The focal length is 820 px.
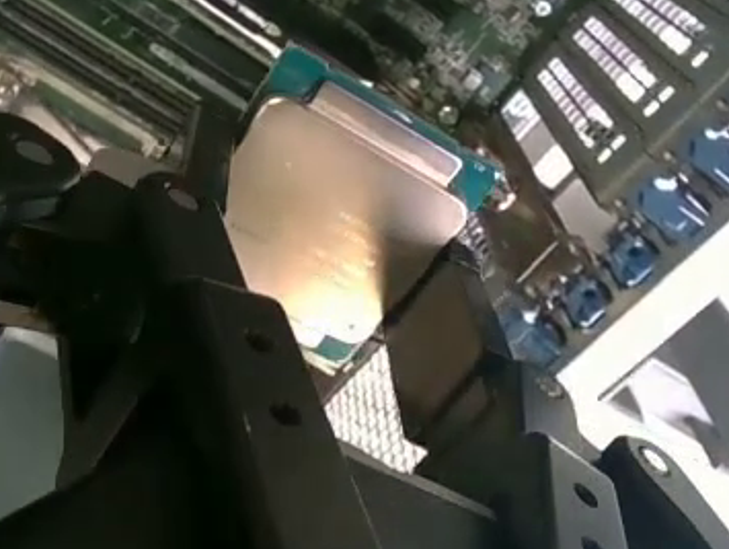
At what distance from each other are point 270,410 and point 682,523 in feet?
0.195

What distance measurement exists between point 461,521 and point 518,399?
2.9 cm

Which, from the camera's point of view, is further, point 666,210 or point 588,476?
point 666,210

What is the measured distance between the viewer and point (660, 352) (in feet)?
1.521

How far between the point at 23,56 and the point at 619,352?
25.9cm

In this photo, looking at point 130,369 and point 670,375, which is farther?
point 670,375

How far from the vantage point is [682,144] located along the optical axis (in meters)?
0.251

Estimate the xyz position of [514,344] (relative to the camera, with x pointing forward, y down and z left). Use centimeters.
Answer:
(28.0, 2.3, -5.0)

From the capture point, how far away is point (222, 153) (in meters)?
0.130

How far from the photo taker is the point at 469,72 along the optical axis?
348 millimetres

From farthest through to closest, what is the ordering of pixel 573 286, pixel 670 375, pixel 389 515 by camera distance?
pixel 670 375 → pixel 573 286 → pixel 389 515

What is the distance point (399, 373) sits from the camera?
0.485 feet

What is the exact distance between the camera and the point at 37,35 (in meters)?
0.323

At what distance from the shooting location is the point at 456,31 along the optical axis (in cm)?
33.9

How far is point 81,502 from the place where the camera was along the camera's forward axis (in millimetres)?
69

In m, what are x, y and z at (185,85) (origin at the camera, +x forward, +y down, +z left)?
(0.340, -0.081, 0.076)

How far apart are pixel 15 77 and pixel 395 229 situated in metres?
0.251

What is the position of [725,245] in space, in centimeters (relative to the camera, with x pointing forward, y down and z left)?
(22.5, -0.8, -9.7)

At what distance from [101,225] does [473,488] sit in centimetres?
5.9

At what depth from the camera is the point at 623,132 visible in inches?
10.66

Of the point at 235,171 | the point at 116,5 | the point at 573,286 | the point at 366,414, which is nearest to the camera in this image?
the point at 235,171

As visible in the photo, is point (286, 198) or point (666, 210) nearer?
point (286, 198)

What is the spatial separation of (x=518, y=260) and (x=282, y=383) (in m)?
0.212
